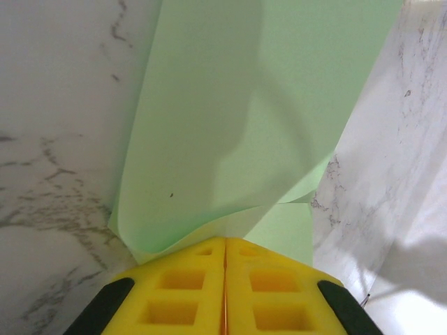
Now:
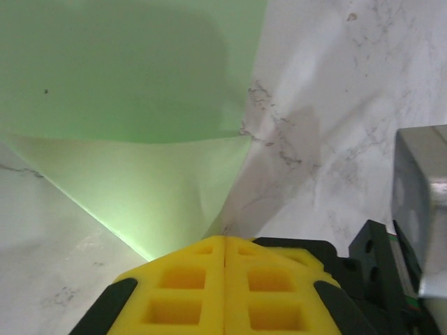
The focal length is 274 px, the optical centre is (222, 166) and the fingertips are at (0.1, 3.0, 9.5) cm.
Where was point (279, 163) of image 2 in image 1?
[327, 225]
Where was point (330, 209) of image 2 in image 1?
[344, 260]
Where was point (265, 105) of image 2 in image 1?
[334, 175]
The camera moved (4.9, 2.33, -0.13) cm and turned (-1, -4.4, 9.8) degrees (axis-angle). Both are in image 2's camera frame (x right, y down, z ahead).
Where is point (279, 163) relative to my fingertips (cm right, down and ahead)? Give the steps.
Match in image 1: (327, 225)
Lens distortion: small
Corrected for the turn = (327, 225) rotated by (1, 4.4, -9.8) degrees = (360, 201)
Shift in x = 360 − 279 = 81 px
Pixels from centre = 360 − 222 = 138 px
Depth = (focal length × move right − pixels from centre × move ahead) ÷ shift = (274 × 4.9 − 138 × (-0.13)) ÷ 81 = (1342.6 − (-17.94)) ÷ 81 = 1360.54 ÷ 81 = 16.8 cm
Right of the camera = (x − centre x) × depth ÷ focal length = (279 − 222) × 16.8 ÷ 274 = 3.5 cm
Down from the camera = (y − centre y) × depth ÷ focal length = (163 − 166) × 16.8 ÷ 274 = -0.2 cm
Offset = (right, down, depth) − fingertips = (3.5, -0.2, 16.8) − (0.1, 3.0, 9.5) = (3.4, -3.2, 7.3) cm
Between the fingers? no
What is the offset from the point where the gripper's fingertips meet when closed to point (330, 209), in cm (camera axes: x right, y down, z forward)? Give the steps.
Match in image 1: (344, 260)
Lens distortion: small
Corrected for the turn = (344, 260) rotated by (1, 4.4, -9.8) degrees = (384, 234)
Shift in x = 384 − 330 = 54 px
Pixels from centre = 384 − 222 = 162 px
Depth = (focal length × move right − pixels from centre × move ahead) ÷ shift = (274 × 4.9 − 162 × (-0.13)) ÷ 54 = (1342.6 − (-21.06)) ÷ 54 = 1363.66 ÷ 54 = 25.3 cm
Right of the camera = (x − centre x) × depth ÷ focal length = (330 − 222) × 25.3 ÷ 274 = 10.0 cm
Down from the camera = (y − centre y) × depth ÷ focal length = (209 − 166) × 25.3 ÷ 274 = 4.0 cm
Offset = (right, down, depth) − fingertips = (10.0, 4.0, 25.3) − (0.1, 3.0, 9.5) = (9.9, 1.0, 15.8) cm
Between the fingers? no
